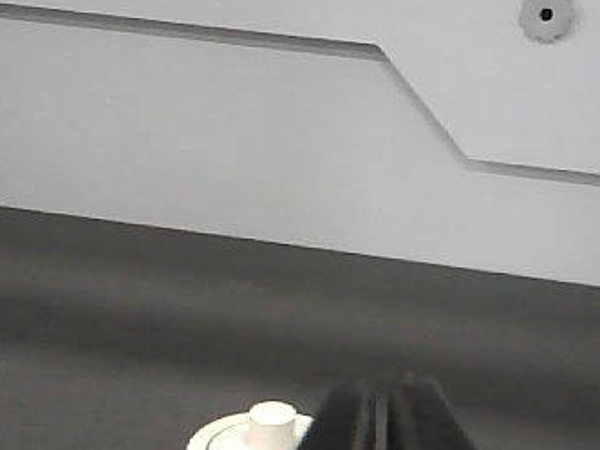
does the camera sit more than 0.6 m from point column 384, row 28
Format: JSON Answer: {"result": true}
